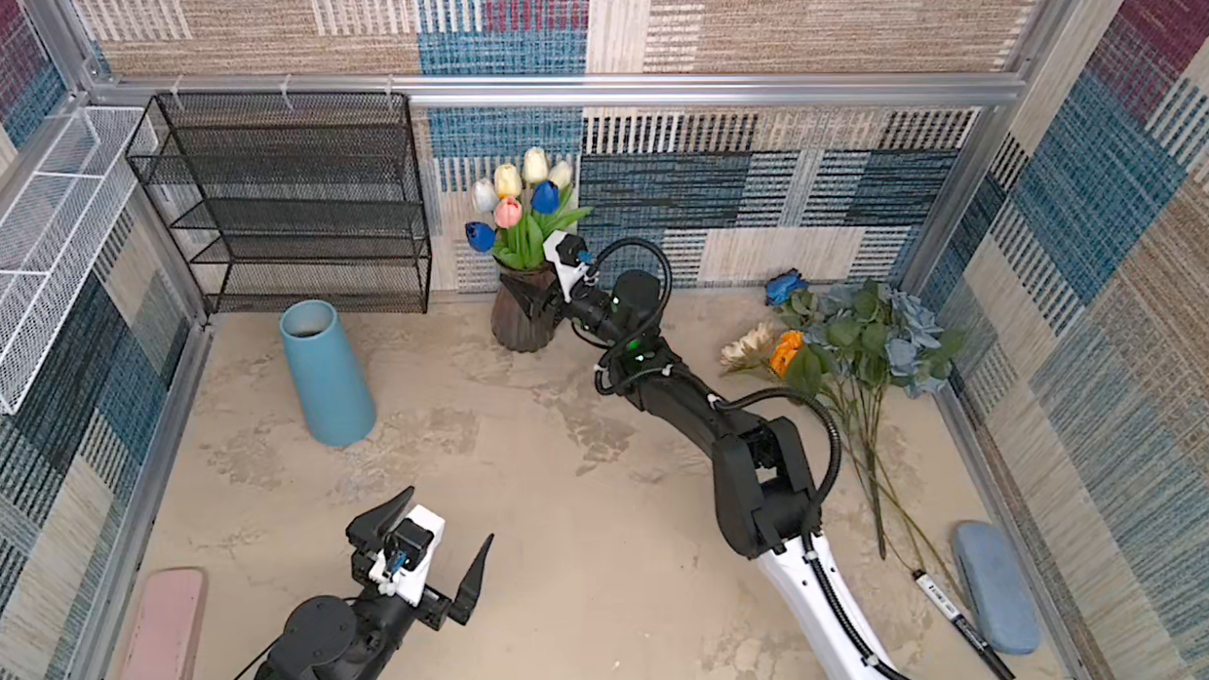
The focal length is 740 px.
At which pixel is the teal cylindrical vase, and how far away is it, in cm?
(331, 382), 96.6 cm
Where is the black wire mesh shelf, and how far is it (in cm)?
(272, 203), 113.0 cm
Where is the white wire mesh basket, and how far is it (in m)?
(83, 182), 0.895 m
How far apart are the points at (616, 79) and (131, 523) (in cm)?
89.9
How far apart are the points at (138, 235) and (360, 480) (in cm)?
50.4
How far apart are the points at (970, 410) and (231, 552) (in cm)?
108.5
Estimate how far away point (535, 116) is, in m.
1.04
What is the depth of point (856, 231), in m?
1.21
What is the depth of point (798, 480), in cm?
77.1
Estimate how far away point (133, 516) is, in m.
1.03
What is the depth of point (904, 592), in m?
0.92
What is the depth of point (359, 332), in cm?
119.6
